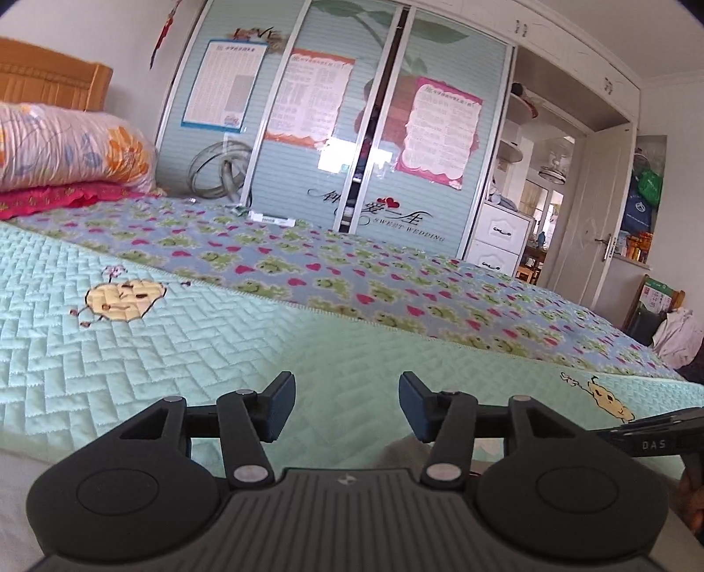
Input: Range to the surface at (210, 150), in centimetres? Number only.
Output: 172.6
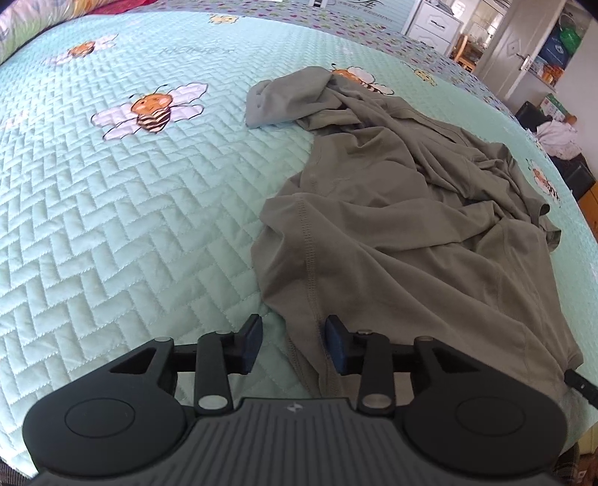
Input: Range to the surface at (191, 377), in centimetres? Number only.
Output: 13.3
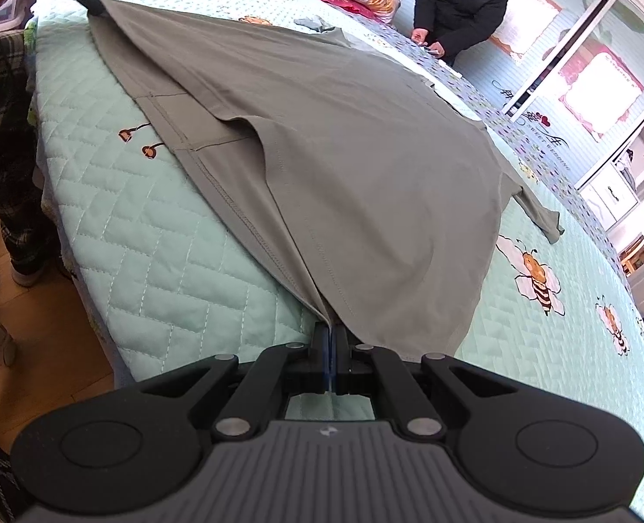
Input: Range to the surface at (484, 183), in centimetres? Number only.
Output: 39.1
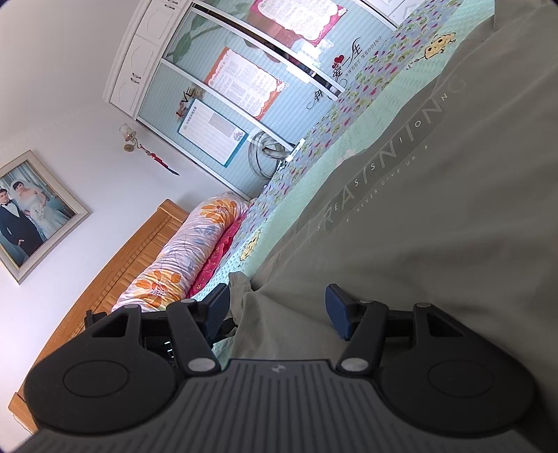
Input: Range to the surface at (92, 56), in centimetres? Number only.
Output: 157.5
